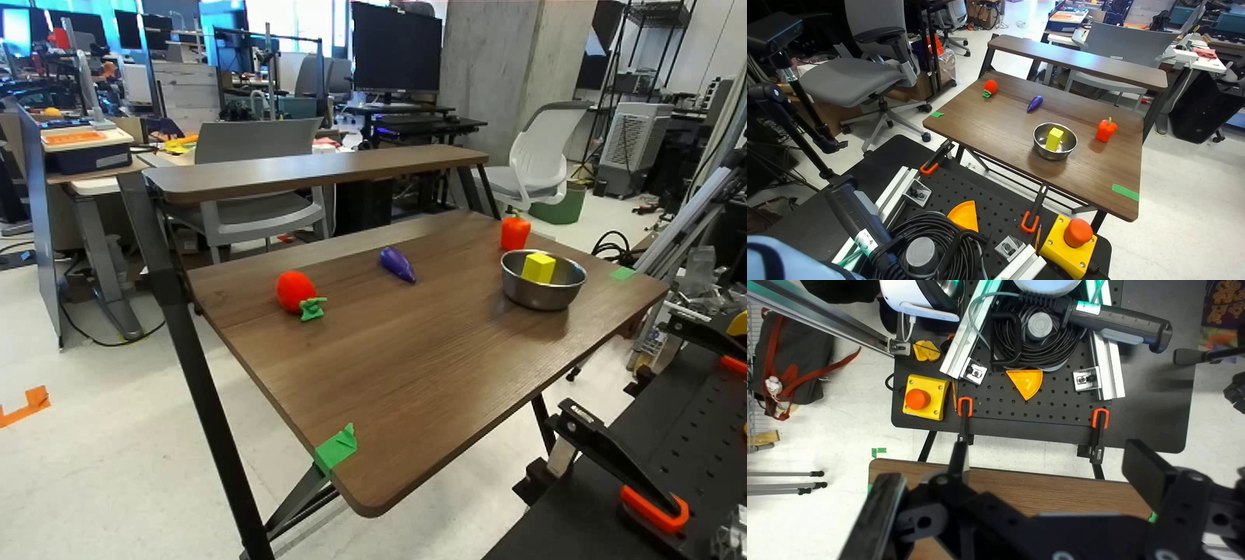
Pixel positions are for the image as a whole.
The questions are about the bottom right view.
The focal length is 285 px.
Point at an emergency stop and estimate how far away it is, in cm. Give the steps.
Pixel: (927, 397)
Edges: (905, 393), (945, 401)
Size in pixels = sqrt((945 - 905)**2 + (401 - 393)**2) = 41 px
Actual size ~ 7.9 cm
Distance from the camera = focal length * actual size / size in pixels = 285 * 7.9 / 41 = 54.9 cm
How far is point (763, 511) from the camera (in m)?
1.445
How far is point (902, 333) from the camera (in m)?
0.602
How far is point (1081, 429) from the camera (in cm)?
59.1
